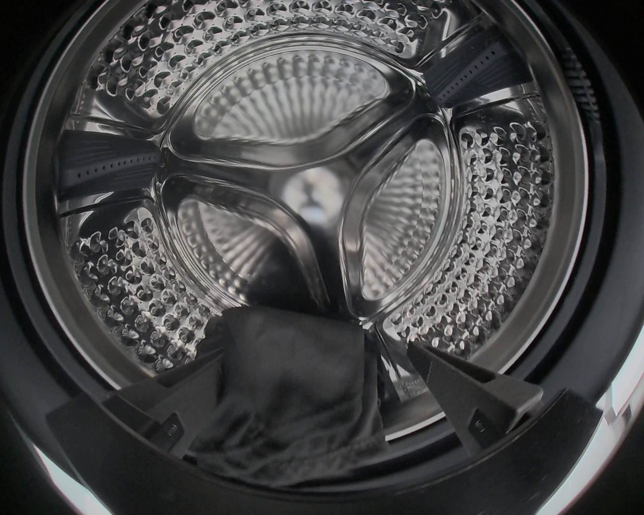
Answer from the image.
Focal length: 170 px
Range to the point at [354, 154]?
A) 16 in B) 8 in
B
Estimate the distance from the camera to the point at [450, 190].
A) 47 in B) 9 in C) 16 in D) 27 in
B
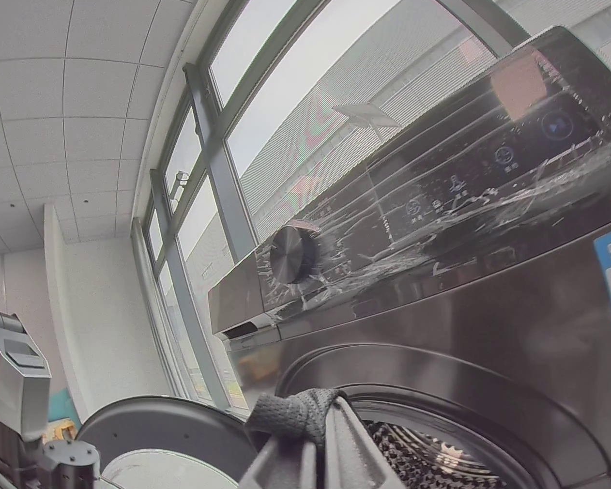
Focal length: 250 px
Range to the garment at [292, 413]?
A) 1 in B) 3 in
B
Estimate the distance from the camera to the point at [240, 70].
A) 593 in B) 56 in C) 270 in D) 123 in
B
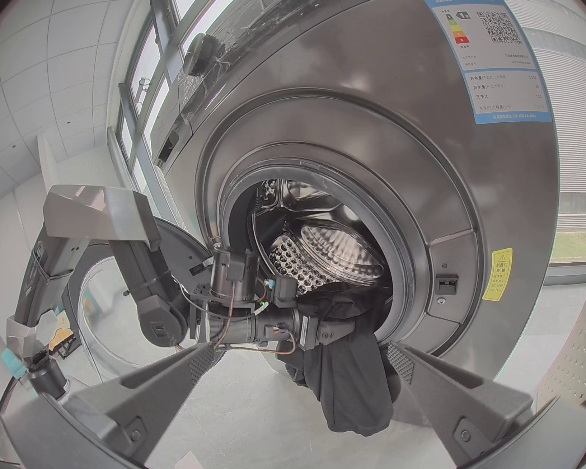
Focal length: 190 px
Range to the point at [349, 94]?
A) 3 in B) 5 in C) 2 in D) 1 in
B
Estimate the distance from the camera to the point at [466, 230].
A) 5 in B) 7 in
A
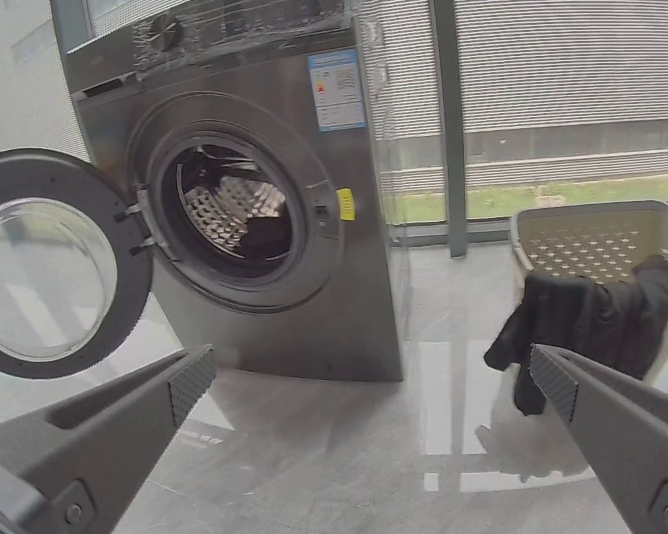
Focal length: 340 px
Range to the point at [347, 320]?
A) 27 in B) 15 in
A
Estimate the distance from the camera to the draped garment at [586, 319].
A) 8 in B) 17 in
B
